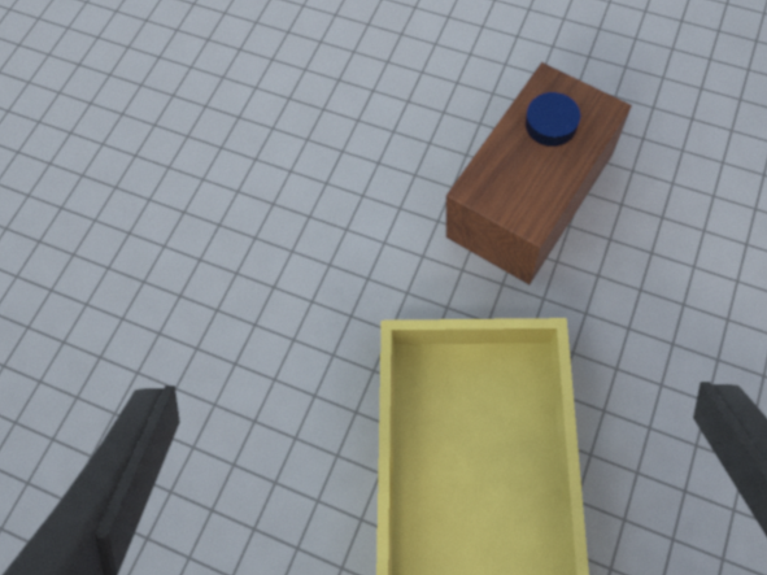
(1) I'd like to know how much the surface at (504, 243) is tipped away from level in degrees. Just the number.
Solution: 90
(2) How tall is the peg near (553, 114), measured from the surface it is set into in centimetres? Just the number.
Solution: 0.6
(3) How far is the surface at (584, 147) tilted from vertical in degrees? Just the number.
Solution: 90
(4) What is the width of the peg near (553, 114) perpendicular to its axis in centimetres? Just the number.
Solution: 1.8
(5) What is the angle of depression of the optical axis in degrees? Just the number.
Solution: 68
